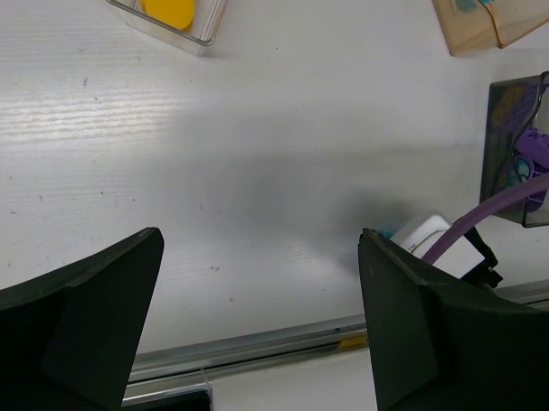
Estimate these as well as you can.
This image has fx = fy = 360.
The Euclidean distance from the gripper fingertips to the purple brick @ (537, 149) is 40 centimetres.
